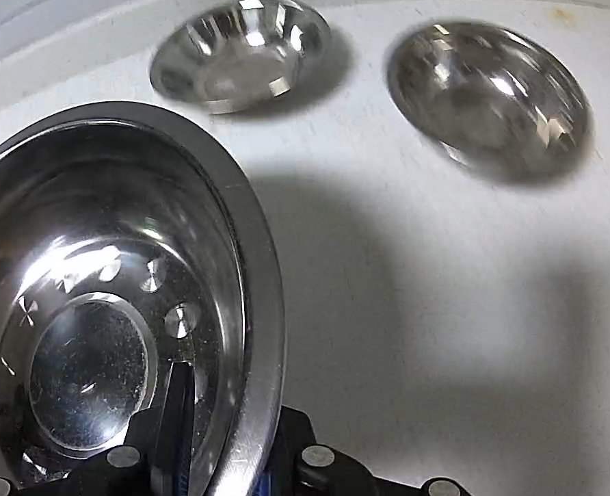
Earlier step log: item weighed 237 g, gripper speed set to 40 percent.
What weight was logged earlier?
237 g
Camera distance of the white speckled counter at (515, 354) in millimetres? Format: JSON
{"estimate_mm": 187}
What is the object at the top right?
It is a small, shiny metal bowl.
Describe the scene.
A black gripper is holding the rim of a large shiny metal bowl at the left. Two smaller metal bowls sit farther back on a pale surface, and soft shadows fall across it.
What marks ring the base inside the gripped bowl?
Small round, shiny dimple-like marks circle the flat base.
